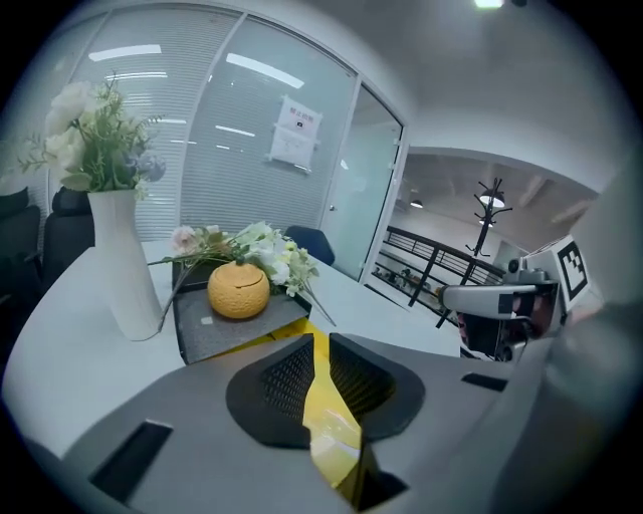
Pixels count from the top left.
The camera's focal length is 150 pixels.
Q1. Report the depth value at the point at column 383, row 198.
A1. around 180.1 centimeters

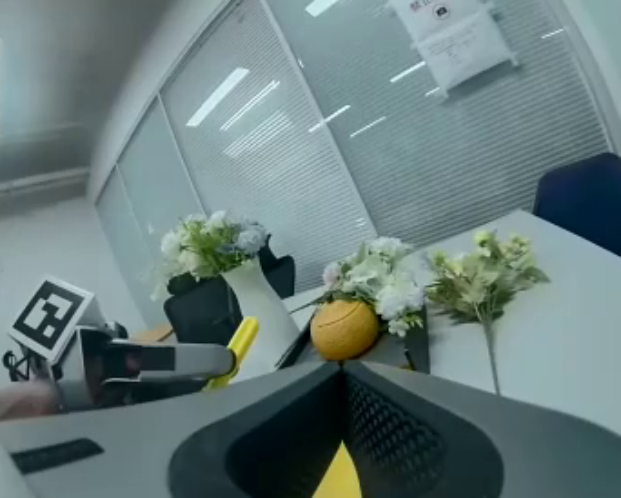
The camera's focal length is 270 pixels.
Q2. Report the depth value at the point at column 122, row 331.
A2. around 24.9 centimeters

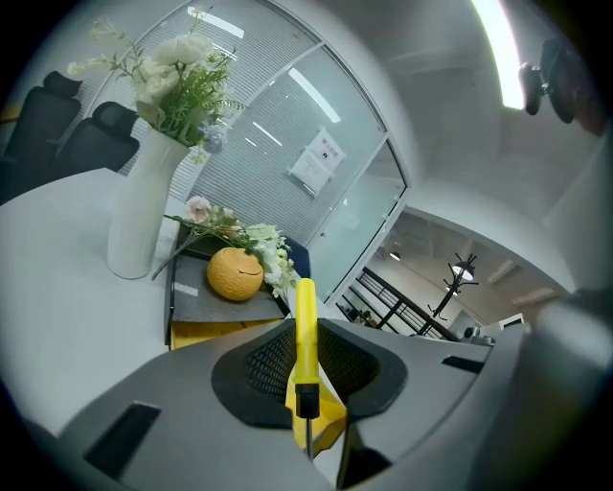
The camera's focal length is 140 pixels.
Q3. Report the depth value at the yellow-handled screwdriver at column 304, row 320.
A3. around 10.8 centimeters

